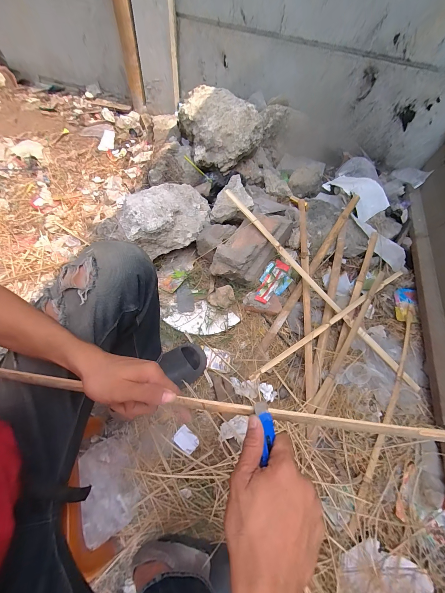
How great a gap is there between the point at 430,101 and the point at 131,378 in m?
1.527

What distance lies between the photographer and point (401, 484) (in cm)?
66.1

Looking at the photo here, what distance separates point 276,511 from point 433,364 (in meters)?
0.862

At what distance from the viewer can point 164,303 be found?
2.914 feet

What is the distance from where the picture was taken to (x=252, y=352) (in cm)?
83.0

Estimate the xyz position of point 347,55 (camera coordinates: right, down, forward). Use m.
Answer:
(0.510, -0.986, 1.002)

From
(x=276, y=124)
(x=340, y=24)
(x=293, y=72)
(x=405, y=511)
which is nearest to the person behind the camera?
(x=405, y=511)

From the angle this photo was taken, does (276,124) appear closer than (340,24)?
No

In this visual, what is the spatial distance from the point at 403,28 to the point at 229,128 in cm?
70.4

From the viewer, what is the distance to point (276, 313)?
0.875 m

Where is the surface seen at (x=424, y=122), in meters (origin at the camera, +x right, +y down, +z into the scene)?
(0.894, -0.768, 1.084)

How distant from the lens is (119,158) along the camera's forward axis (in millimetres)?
1205

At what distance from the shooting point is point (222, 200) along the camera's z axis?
951 mm

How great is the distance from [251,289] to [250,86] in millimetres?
1017

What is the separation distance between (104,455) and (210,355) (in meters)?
0.393

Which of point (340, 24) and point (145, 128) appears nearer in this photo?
point (340, 24)

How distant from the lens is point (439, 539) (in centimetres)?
59.9

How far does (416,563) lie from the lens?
0.578 metres

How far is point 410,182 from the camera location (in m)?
1.167

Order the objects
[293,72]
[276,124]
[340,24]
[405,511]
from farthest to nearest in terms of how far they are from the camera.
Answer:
1. [276,124]
2. [293,72]
3. [340,24]
4. [405,511]

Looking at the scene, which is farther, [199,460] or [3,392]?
[199,460]

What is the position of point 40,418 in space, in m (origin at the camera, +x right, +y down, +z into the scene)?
(-0.280, 0.189, 0.378)

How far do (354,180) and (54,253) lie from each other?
131.1 centimetres
